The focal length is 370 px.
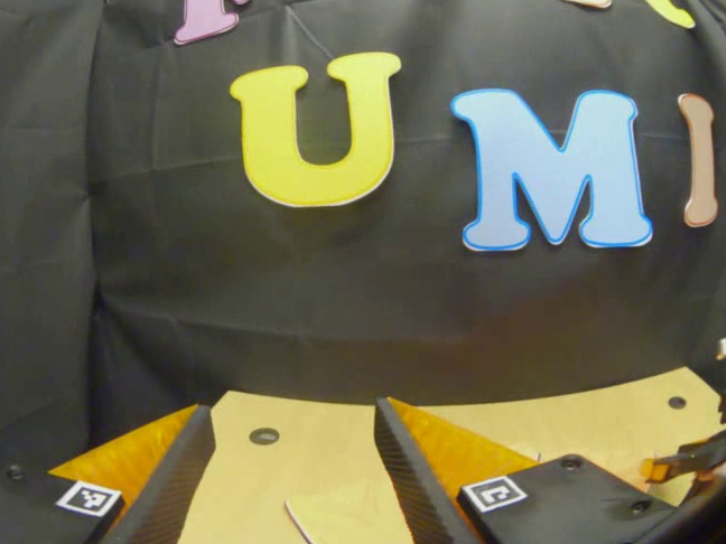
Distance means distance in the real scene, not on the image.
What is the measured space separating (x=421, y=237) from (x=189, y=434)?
0.602 metres

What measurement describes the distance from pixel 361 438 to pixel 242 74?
3.243 ft

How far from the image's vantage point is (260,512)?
1.373 feet

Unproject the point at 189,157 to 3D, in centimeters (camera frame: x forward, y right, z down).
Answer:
(75.7, -41.6, -31.8)

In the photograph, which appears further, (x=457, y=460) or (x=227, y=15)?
(x=227, y=15)

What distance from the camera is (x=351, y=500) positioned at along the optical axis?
0.452 metres

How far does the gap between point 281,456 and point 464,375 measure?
15.71 inches

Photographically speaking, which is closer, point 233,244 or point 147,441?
point 147,441

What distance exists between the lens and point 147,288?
78.8 cm

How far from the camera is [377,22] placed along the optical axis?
0.684 m

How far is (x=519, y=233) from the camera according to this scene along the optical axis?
64.4cm

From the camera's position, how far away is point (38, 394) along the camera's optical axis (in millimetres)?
571

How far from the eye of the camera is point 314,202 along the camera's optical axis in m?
0.698

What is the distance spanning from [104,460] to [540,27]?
3.352 ft

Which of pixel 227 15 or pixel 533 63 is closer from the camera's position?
pixel 533 63

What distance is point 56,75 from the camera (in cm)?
67.2

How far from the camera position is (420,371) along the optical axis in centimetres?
70.7

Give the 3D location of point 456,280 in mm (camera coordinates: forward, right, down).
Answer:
(670, 180, 20)

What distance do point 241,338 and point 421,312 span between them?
38.6cm

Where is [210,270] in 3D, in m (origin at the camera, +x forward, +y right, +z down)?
(0.749, -0.340, -0.001)

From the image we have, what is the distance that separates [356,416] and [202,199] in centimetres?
64.8
